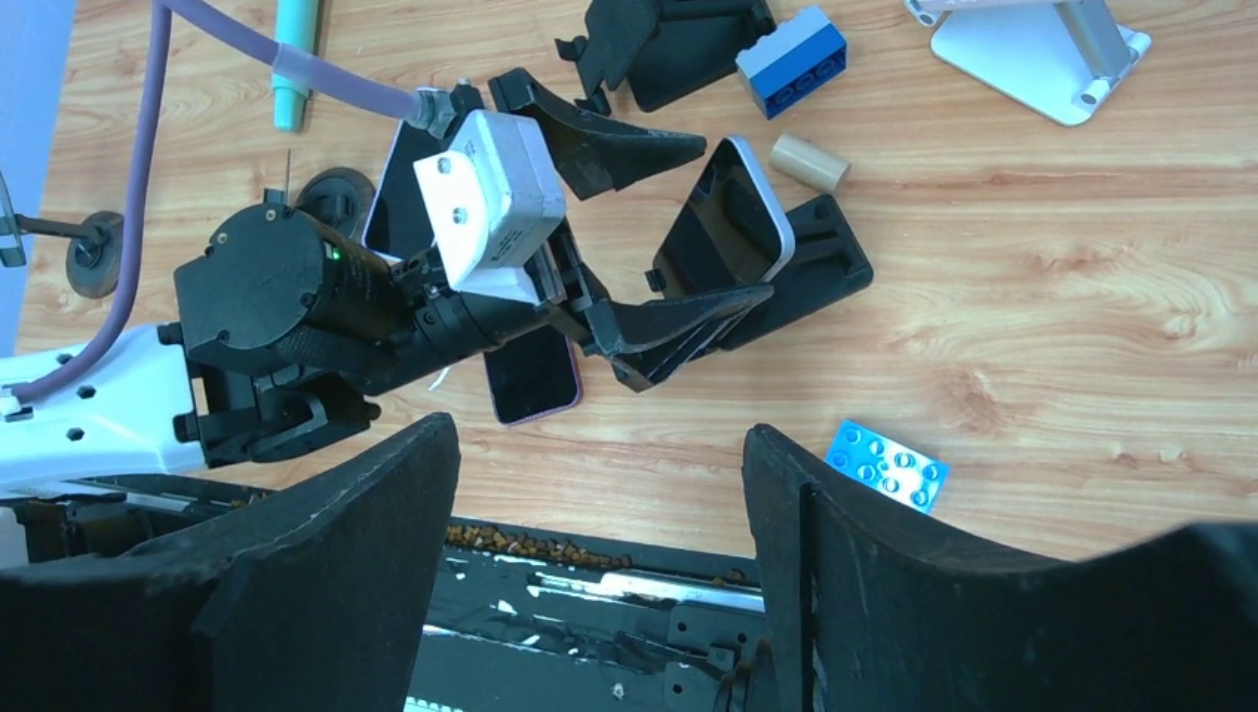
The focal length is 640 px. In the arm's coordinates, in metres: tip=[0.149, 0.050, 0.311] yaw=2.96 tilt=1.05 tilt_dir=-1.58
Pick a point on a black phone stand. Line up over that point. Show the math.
Black phone stand: at (649, 28)
Spot straight below the gripper: (746, 438)
Error right in the image ≈ -0.043 m
Error up in the image ≈ 0.258 m
Image right, in the arm's axes = (cos(yaw), sin(yaw)) = (cos(2.96), sin(2.96)) = (-0.984, 0.181)
Image up, in the arm's axes = (-sin(yaw), cos(yaw)) = (-0.181, -0.984)
Move = error right × image right + error up × image up = -0.043 × (-0.984, 0.181) + 0.258 × (-0.181, -0.984) = (-0.004, -0.262) m
New position = tip + move = (0.149, 0.050) + (-0.004, -0.262) = (0.145, -0.212) m
Length of the move = √((-0.004)² + (-0.262)²) = 0.262 m
Lined up to begin with (within 0.02 m)? 0.262 ≥ 0.02, so no
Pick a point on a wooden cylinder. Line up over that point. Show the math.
Wooden cylinder: at (815, 166)
Spot straight below the gripper: (746, 438)
Error right in the image ≈ 0.054 m
Error up in the image ≈ 0.178 m
Image right, in the arm's axes = (cos(yaw), sin(yaw)) = (cos(2.96), sin(2.96)) = (-0.984, 0.181)
Image up, in the arm's axes = (-sin(yaw), cos(yaw)) = (-0.181, -0.984)
Move = error right × image right + error up × image up = 0.054 × (-0.984, 0.181) + 0.178 × (-0.181, -0.984) = (-0.085, -0.165) m
New position = tip + move = (0.149, 0.050) + (-0.085, -0.165) = (0.064, -0.115) m
Length of the move = √((-0.085)² + (-0.165)²) = 0.186 m
Lined up to begin with (within 0.02 m)? 0.186 ≥ 0.02, so no
